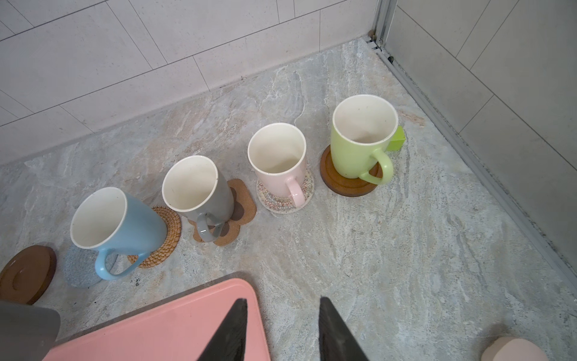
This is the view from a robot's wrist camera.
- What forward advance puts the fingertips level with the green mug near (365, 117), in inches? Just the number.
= 10.2
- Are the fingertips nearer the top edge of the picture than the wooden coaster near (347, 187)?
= no
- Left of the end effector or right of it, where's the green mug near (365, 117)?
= right
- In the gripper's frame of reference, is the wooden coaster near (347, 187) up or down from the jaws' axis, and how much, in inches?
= 2.4 down
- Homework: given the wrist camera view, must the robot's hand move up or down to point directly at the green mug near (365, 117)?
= up
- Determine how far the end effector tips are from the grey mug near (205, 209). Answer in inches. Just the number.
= 8.0
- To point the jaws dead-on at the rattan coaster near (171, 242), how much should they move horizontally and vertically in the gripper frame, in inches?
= 7.7 left and 5.9 down
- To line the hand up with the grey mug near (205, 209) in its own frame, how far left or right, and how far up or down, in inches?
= 4.0 left and 2.1 down
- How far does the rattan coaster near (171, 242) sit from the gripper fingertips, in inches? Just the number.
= 13.1
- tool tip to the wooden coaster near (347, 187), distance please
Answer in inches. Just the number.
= 11.1
